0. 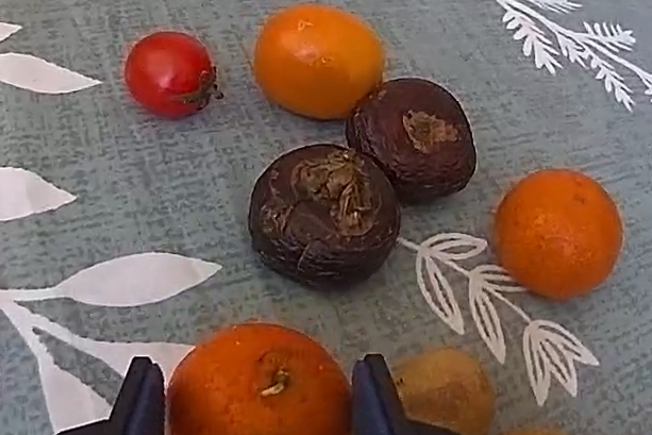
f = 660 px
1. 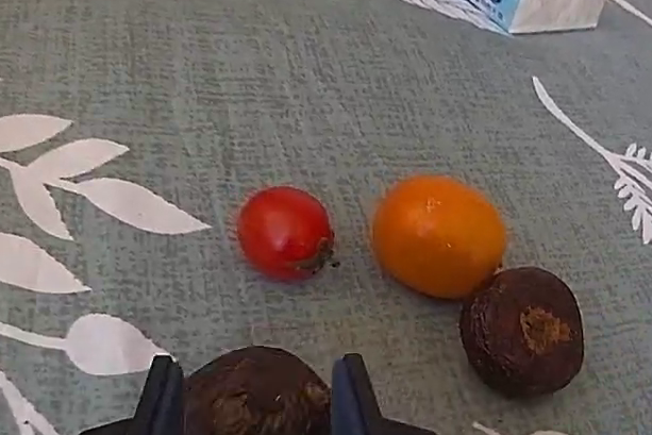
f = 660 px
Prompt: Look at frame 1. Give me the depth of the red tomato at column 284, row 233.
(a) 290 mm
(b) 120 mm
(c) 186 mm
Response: c

